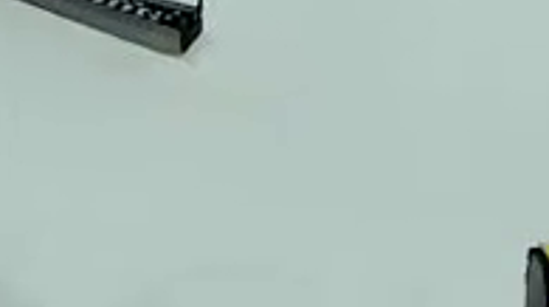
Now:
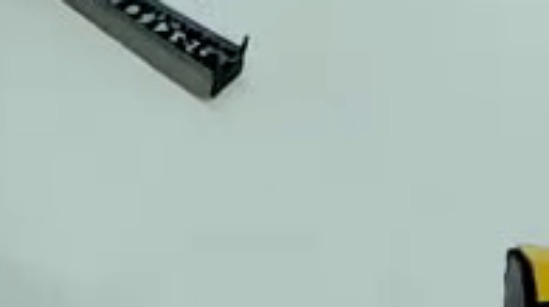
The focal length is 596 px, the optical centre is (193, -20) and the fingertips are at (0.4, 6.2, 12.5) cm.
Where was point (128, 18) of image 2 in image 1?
[95, 6]
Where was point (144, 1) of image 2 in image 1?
out of view
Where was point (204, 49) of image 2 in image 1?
[167, 15]
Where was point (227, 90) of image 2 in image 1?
[194, 45]
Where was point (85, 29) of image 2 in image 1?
[57, 23]
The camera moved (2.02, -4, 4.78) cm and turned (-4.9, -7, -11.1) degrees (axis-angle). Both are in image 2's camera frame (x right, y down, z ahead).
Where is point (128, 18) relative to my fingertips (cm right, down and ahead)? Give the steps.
In image 1: (95, 6)
Lens distortion: small
Without the rotation = (95, 6) rotated by (4.9, 7, 11.1) degrees = (170, -57)
Disparity in y = -57 - 18 = -75 px
Pixels from centre = -57 - (-20) = -37 px
Depth = (focal length * move down - pixels from centre * move ahead) / disparity = (596 * (-4) - (-37) * 4.78) / (-75) = (-2384 - (-176.86)) / (-75) = -2207.14 / (-75) = 29.4 cm
Right of the camera = (x - centre x) * depth / focal length = (128 - 193) * 29.4 / 596 = -3.2 cm
Down from the camera = (y - centre y) * depth / focal length = (18 - (-20)) * 29.4 / 596 = 1.9 cm
From the fingertips = (right, down, depth) - fingertips = (-3.2, 1.9, 29.4) - (0.4, 6.2, 12.5) = (-3.6, -4.3, 16.9) cm
Would the fingertips close on that exact spot? no
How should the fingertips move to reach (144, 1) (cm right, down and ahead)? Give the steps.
In image 1: out of view, so can't triangulate
Depth by eye: about 30.7 cm
Right of the camera = (x - centre x) * depth / focal length = (144 - 193) * 30.7 / 596 = -2.5 cm
Down from the camera = (y - centre y) * depth / focal length = (1 - (-20)) * 30.7 / 596 = 1.1 cm
From the fingertips = (right, down, depth) - fingertips = (-2.5, 1.1, 30.7) - (0.4, 6.2, 12.5) = (-2.9, -5.1, 18.2) cm
Would the fingertips close on that exact spot? no
